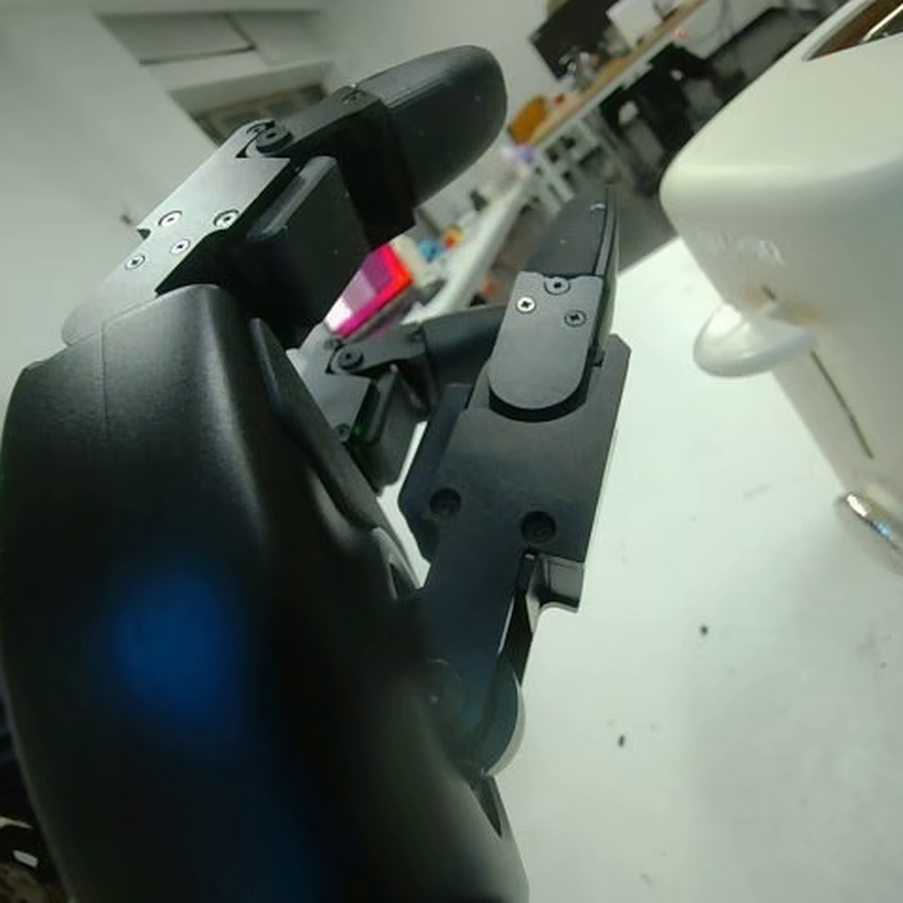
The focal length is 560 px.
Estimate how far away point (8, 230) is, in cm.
204.1
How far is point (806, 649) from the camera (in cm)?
22.4
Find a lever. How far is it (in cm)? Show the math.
Pixel: (762, 343)
Opposite edges: (694, 342), (814, 337)
Span in pixels = √((814 - 694)² + (342 - 337)²) = 120 px
True span ≈ 3.1 cm
Depth = focal length × true span / span in pixels = 560 × 3.1 / 120 = 14.5 cm
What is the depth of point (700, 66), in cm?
282.2
